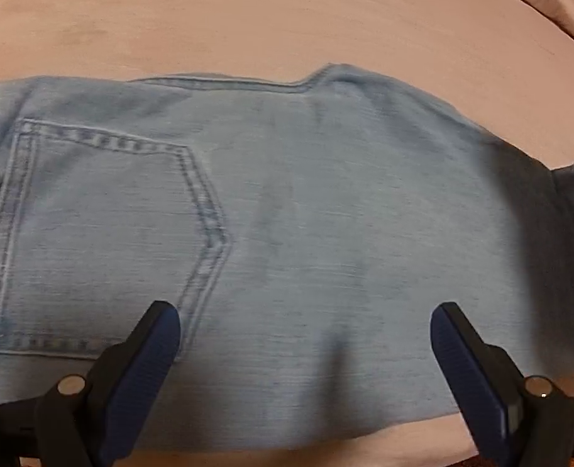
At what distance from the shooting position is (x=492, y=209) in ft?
0.730

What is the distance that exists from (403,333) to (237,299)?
8.1cm

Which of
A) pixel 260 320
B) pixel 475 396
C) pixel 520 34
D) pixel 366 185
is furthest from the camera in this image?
pixel 520 34

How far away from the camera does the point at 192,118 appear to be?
188 millimetres

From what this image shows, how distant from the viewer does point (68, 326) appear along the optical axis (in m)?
0.129

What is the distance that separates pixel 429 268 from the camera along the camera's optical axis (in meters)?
0.194

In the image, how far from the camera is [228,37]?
0.748ft

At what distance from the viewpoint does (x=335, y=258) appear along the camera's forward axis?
0.593 feet

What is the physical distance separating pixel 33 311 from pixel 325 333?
0.123 meters

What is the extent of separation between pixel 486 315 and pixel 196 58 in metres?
0.225

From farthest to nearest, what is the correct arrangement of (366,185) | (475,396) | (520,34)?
(520,34) > (366,185) > (475,396)

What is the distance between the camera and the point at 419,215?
0.206 metres

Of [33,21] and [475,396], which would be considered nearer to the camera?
[475,396]

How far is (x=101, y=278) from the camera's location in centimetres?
14.3

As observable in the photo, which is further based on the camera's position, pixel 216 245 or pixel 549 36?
pixel 549 36

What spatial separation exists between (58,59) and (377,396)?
0.807ft

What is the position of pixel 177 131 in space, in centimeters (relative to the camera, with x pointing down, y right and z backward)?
(-5.0, -5.5, -18.2)

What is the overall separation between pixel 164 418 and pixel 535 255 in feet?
0.760

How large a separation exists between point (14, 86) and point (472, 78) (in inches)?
13.46

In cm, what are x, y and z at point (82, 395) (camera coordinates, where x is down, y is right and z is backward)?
(3.6, -4.5, -7.0)

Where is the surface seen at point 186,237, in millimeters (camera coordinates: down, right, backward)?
(2, -43, -162)

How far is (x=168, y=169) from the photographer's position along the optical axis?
0.565 ft

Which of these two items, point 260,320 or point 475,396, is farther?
point 260,320
